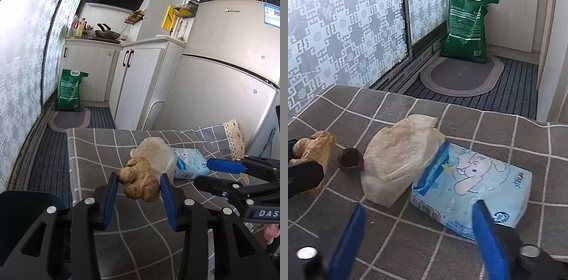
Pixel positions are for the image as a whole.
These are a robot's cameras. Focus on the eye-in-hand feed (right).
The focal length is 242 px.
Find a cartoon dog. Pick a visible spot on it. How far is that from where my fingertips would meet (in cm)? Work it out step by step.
Where the fingertips would meet: at (419, 209), depth: about 12.9 cm
Cartoon dog: at (479, 170), depth: about 16.3 cm
Ahead = object depth - fingertip depth = 16.3 - 12.9 = 3.4 cm
Right of the fingertips: about 4.2 cm
Down from the fingertips: about -1.7 cm
Distance = sqrt(ahead^2 + right^2 + down^2) = sqrt(3.4^2 + 4.2^2 + (-1.7)^2) = 5.7 cm
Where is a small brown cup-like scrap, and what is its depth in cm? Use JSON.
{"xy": [351, 161], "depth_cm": 19.2}
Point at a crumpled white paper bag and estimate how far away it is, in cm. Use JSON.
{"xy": [401, 159], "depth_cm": 17.2}
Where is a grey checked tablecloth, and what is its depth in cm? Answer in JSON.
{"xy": [555, 192], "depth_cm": 15.5}
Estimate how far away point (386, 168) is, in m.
0.171
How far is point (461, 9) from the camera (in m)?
1.159
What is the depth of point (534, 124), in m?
0.196
